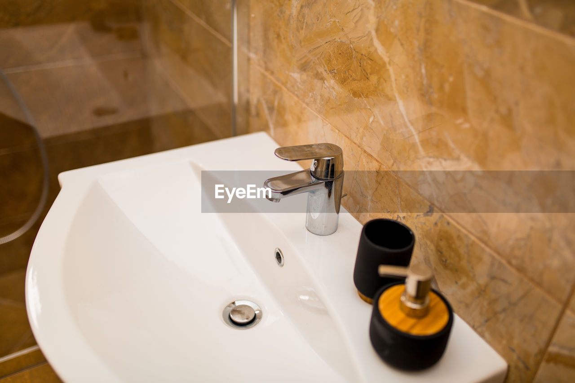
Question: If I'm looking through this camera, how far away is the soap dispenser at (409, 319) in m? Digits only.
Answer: 0.830

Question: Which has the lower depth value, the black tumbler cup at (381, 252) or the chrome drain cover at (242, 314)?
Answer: black tumbler cup

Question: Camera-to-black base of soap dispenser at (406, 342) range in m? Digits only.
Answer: 0.818

